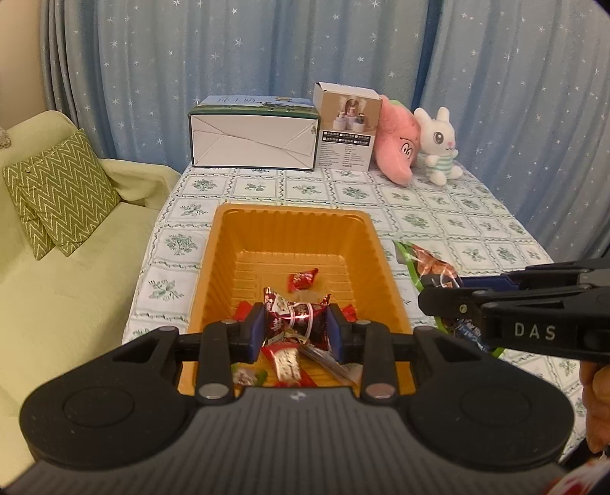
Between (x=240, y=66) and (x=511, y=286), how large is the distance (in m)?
0.92

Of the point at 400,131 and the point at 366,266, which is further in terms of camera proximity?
the point at 400,131

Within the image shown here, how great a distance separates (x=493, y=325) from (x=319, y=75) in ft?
2.88

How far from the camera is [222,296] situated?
1.027 feet

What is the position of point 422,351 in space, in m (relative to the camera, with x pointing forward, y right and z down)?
(0.078, 0.039, 0.035)

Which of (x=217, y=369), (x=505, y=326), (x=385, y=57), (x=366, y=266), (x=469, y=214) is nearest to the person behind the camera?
(x=217, y=369)

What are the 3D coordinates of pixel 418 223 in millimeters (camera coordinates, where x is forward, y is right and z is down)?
(507, 230, -34)

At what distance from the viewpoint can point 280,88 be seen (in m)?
0.86

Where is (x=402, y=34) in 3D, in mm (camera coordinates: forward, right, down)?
(591, 287, -568)

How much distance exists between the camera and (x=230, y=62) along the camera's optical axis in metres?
0.77

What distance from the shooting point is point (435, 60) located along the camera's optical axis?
629mm

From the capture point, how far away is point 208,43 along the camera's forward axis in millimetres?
735

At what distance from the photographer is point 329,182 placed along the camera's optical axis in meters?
0.59

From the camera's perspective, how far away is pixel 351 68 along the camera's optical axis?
2.465 feet

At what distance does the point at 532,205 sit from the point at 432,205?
0.77m

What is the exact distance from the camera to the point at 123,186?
100.0cm

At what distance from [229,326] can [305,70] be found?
2.922 feet

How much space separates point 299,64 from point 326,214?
0.65 metres

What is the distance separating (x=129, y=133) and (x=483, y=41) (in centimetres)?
136.4

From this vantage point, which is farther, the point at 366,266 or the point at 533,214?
the point at 533,214

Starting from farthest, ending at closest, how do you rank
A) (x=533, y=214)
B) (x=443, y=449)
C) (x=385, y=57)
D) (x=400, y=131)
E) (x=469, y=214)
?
(x=533, y=214) → (x=385, y=57) → (x=400, y=131) → (x=469, y=214) → (x=443, y=449)

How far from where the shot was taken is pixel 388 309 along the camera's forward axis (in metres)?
0.29

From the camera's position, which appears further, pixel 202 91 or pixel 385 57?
pixel 202 91
